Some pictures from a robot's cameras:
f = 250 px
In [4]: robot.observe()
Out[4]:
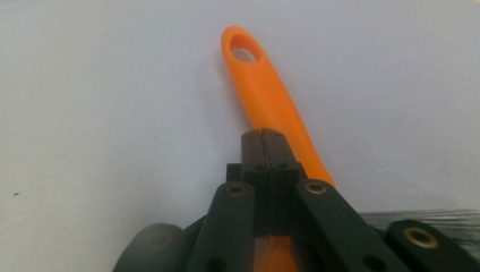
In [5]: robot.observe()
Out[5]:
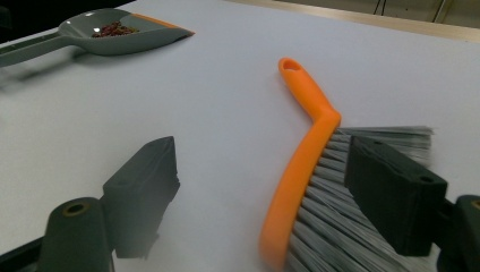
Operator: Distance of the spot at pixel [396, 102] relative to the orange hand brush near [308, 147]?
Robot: 4.1 in
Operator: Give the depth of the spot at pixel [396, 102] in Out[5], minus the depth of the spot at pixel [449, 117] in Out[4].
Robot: 3.0 in
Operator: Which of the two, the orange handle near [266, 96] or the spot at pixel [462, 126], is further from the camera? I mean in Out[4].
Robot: The spot at pixel [462, 126]
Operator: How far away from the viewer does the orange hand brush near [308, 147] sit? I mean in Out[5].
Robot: 6.8 in
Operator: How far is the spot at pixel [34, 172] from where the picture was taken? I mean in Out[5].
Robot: 7.6 in
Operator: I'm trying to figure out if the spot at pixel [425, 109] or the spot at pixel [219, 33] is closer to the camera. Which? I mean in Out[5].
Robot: The spot at pixel [425, 109]
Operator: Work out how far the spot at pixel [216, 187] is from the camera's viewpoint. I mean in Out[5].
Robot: 6.6 in
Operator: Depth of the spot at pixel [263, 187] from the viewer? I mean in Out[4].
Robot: 3.0 in
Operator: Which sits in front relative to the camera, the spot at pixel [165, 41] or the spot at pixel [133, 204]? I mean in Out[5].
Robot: The spot at pixel [133, 204]
